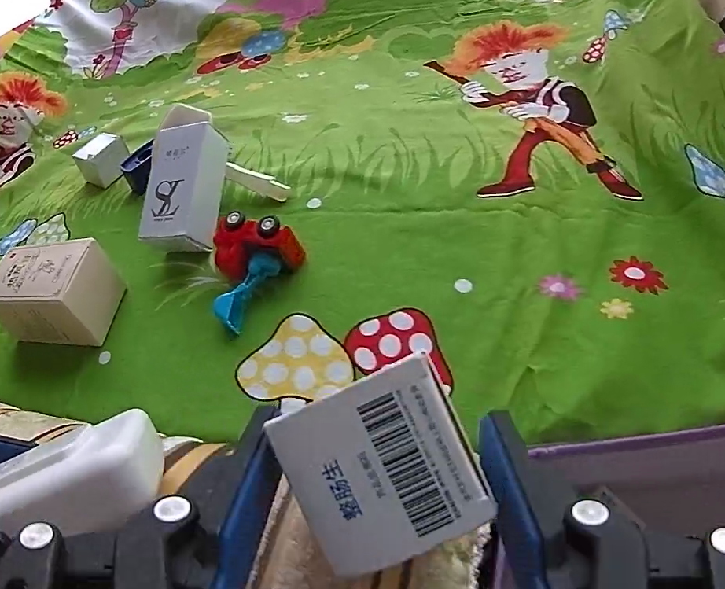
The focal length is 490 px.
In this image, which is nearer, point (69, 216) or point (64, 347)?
point (64, 347)

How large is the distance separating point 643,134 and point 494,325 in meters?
0.20

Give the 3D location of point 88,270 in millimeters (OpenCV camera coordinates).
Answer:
(-174, -15, 271)

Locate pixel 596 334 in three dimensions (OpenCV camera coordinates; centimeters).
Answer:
(12.1, 2.1, 23.1)

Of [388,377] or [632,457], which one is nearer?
[388,377]

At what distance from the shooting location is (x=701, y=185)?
0.829 ft

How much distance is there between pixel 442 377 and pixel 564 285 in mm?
89

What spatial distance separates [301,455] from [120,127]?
1.671ft

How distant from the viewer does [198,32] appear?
1.750 ft

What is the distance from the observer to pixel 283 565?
0.14 metres

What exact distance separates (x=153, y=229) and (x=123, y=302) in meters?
0.06

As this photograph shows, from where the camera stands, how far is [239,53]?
0.52 meters

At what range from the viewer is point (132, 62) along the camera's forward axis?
538mm

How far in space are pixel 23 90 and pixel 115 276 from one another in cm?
40.5

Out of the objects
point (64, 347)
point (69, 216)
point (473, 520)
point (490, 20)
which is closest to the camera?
point (473, 520)

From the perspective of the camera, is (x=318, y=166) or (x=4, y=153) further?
(x=4, y=153)

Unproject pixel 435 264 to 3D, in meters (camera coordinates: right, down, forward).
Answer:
(0.043, -0.018, 0.282)

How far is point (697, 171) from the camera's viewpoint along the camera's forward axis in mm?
258

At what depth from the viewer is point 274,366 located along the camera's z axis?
256 millimetres

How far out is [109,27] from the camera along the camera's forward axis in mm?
545

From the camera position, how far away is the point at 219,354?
267 mm

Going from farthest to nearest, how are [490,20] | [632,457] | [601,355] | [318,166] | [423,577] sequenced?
[490,20] → [318,166] → [601,355] → [632,457] → [423,577]

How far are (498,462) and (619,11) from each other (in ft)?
1.42
